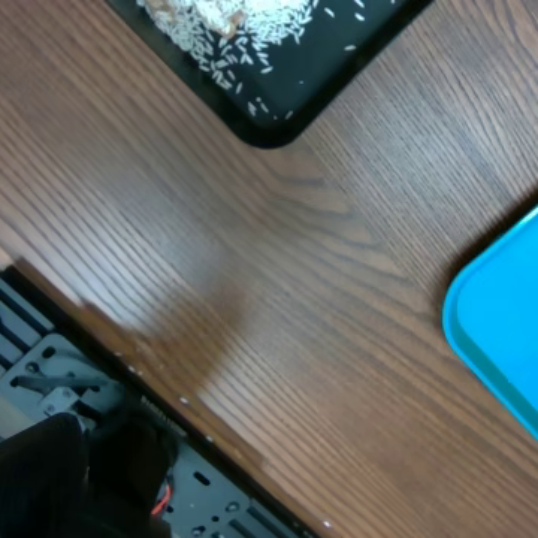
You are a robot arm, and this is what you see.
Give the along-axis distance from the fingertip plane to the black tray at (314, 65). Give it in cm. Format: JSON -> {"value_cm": 25.6}
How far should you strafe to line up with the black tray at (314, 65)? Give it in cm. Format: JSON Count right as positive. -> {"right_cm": -0.3}
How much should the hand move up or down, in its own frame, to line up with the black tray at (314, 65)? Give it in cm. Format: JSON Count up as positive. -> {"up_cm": 5.5}
